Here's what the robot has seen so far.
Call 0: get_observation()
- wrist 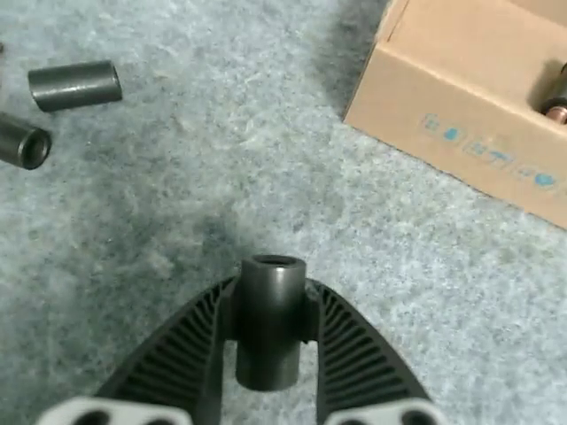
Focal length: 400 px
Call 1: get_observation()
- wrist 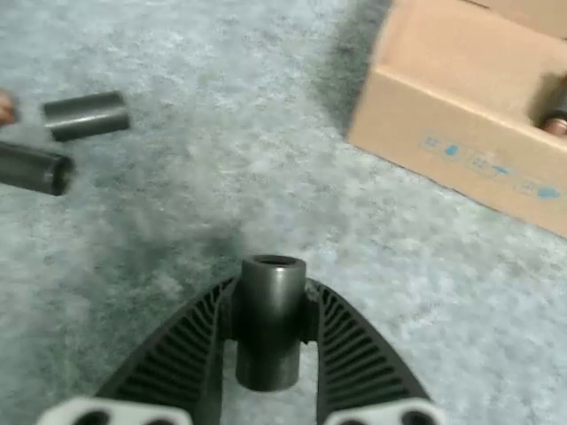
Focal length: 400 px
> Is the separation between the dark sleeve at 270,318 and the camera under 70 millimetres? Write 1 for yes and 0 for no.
0
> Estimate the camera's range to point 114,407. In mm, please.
69 millimetres.
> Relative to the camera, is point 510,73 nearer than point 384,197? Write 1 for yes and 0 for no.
0
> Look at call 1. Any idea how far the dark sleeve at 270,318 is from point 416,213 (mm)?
106 millimetres.
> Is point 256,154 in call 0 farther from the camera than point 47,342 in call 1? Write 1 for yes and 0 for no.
1
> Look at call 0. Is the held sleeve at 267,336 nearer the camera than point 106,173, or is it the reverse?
The held sleeve at 267,336.
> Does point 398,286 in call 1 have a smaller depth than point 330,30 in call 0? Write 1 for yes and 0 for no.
1
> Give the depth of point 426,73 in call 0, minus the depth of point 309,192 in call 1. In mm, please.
-33 millimetres.
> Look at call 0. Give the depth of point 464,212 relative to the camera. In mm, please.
191 millimetres.
